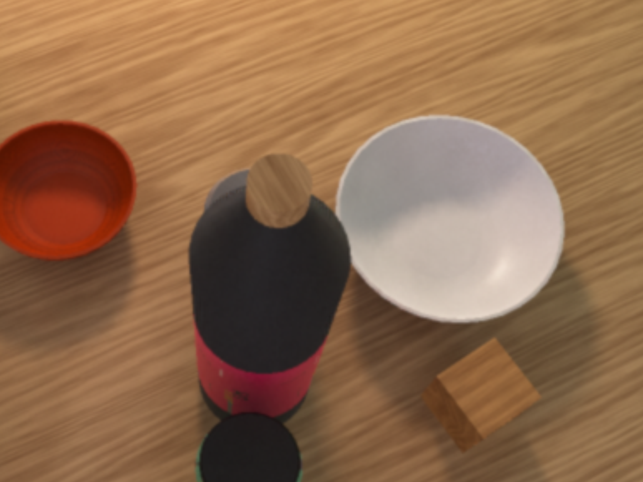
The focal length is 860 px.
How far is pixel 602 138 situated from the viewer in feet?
2.649

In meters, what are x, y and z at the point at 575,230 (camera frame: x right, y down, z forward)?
(0.218, -0.007, 0.764)

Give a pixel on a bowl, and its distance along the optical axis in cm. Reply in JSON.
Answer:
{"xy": [451, 218], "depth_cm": 75.1}

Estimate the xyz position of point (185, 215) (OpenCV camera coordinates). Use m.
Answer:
(-0.115, -0.021, 0.730)

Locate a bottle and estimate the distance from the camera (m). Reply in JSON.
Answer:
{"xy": [265, 290], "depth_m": 0.431}

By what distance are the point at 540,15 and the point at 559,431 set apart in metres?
0.402

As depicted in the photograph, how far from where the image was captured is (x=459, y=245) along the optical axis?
0.741m

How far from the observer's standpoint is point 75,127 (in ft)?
2.342

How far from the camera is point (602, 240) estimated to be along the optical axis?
76.3 centimetres

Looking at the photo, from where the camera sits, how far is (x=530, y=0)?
0.866 metres

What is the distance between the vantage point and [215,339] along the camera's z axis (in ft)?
1.616

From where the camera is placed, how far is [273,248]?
41.6 centimetres

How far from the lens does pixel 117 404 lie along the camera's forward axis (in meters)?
0.653
